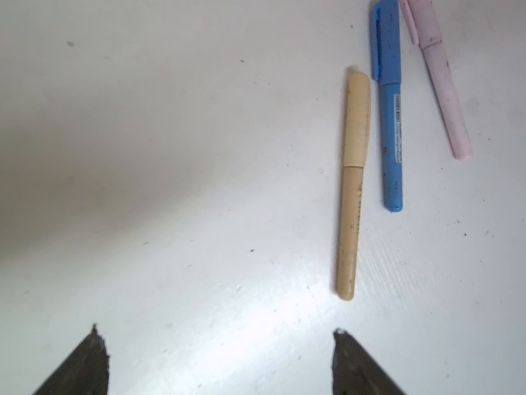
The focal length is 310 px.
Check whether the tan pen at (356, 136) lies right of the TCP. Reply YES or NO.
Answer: YES.
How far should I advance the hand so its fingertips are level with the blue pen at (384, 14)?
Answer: 17.0 centimetres from the fingertips.
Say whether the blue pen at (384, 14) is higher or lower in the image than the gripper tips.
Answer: The blue pen at (384, 14) is higher in the image.
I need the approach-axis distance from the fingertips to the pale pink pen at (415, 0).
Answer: 18.1 centimetres in the pointing direction.
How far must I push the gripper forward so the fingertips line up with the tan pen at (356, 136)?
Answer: 13.0 centimetres from the fingertips.
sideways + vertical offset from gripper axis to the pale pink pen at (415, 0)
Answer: Go 13.9 centimetres right and 9.1 centimetres up.
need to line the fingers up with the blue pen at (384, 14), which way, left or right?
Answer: Should be right.
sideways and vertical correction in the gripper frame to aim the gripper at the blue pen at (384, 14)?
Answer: Move 11.4 centimetres right and 8.3 centimetres up.
